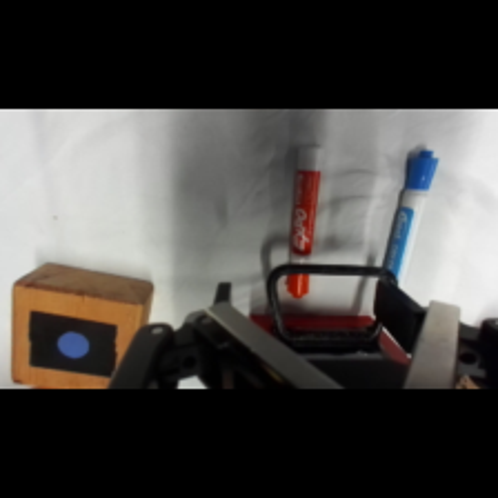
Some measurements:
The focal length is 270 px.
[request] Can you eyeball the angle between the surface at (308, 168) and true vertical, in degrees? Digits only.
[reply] 77
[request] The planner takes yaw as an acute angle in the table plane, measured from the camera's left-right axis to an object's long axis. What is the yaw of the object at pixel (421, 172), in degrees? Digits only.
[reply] 84
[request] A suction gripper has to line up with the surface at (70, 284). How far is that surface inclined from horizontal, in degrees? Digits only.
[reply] 86
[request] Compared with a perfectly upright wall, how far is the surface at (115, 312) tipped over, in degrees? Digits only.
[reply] 89
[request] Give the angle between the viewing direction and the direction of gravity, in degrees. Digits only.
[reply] 17
